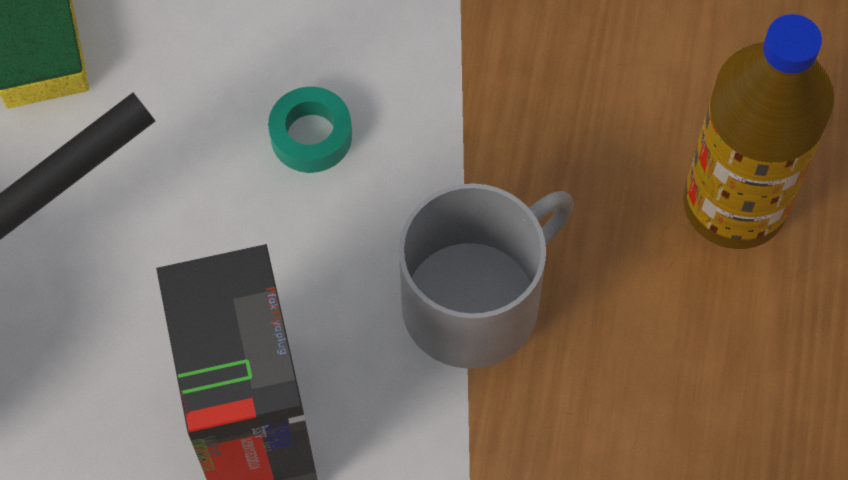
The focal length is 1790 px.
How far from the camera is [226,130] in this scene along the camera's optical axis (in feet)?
3.906

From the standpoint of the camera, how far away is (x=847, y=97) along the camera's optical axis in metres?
1.199

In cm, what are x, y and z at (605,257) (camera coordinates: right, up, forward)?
(11.7, -1.1, 115.2)

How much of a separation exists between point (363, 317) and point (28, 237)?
22.5 cm

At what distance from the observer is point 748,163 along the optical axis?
1047 millimetres

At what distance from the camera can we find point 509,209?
108.8cm

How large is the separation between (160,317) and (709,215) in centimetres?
35.3

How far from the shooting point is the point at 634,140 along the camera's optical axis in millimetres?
1186

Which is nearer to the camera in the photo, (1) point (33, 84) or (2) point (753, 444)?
(2) point (753, 444)

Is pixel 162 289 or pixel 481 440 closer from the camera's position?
pixel 162 289

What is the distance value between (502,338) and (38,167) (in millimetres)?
295

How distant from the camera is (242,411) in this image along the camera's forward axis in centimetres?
94.9

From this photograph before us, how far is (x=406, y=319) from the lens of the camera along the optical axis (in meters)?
1.117

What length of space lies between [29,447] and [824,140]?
55.0 cm

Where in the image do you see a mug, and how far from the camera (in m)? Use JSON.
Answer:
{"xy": [475, 271], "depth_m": 1.144}

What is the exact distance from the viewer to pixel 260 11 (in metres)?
1.228

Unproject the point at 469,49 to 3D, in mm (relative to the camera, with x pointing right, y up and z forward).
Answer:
(31, 129, 1215)

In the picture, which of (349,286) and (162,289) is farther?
(349,286)
